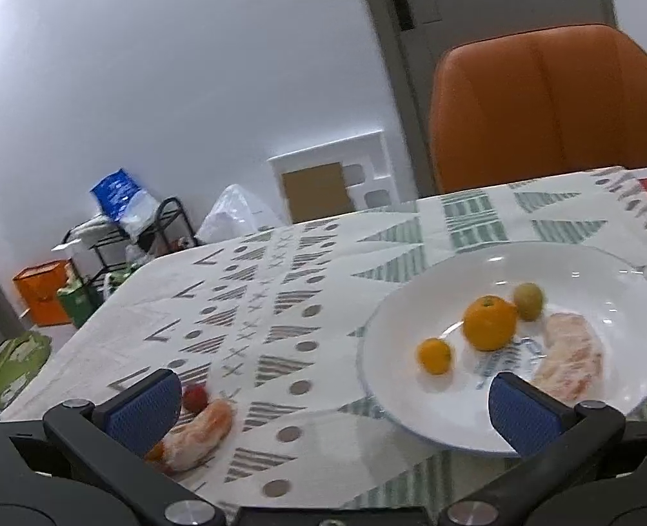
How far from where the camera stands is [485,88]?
734 millimetres

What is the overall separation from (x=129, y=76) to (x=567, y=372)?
2016 millimetres

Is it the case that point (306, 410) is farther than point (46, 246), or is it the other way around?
point (46, 246)

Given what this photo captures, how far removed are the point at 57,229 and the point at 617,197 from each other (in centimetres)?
252.0

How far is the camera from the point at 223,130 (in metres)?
1.86

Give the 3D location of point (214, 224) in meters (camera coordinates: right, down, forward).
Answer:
(-0.422, -0.147, 1.831)

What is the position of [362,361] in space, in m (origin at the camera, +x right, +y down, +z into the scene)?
(0.025, 0.063, 0.305)

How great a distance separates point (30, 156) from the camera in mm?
2085

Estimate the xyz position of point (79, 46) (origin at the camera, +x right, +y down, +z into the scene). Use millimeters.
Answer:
(-1077, -945, 1762)

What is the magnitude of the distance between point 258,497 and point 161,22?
1.88m

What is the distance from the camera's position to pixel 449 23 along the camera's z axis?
1.50m

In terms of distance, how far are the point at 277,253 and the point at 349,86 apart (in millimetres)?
1280

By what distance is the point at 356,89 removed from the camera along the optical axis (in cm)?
169.1

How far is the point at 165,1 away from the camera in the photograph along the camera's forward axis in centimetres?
162.3

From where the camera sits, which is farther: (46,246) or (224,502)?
(46,246)

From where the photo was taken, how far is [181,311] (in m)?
0.52

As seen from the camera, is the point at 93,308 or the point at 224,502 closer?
the point at 224,502

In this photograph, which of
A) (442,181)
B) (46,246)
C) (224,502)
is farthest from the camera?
(46,246)

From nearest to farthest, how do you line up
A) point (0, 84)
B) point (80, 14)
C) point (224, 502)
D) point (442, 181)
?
point (224, 502) < point (442, 181) < point (80, 14) < point (0, 84)

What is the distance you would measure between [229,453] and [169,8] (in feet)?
5.96

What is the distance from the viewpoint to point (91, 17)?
5.542 ft

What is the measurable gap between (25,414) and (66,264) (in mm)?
2097

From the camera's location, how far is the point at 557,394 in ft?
0.81
